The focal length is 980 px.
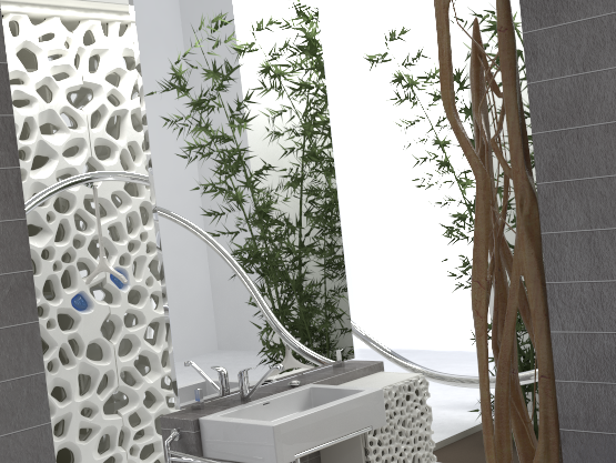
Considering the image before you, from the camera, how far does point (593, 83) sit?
8.35ft

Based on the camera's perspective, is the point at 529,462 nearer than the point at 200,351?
Yes

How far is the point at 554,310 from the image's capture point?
8.75 feet

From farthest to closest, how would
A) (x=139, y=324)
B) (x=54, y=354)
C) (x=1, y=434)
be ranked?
(x=139, y=324)
(x=54, y=354)
(x=1, y=434)

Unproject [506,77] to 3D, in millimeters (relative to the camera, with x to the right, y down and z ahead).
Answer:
(562, -437, 2842)

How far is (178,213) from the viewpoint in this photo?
3.85 m

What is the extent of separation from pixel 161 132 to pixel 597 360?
193 centimetres

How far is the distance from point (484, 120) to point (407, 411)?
1.65 m

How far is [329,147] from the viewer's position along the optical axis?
4.57m

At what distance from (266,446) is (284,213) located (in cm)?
120

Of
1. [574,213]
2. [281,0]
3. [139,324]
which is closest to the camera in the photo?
[574,213]

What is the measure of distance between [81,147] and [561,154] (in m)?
4.25

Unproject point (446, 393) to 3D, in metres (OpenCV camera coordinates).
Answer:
(1.20, 1.41, 8.60)

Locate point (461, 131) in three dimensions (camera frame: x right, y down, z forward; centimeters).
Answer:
(44, -29, 286)

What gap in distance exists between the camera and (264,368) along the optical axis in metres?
4.16

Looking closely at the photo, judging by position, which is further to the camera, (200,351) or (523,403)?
(200,351)

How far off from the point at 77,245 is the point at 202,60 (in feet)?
8.59

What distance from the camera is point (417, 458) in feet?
14.1

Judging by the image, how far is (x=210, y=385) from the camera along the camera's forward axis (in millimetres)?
3920

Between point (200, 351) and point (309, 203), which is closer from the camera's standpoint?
point (200, 351)

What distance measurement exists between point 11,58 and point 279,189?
2.46 metres

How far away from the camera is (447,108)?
2.88 meters

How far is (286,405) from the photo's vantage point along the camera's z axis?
13.1 ft
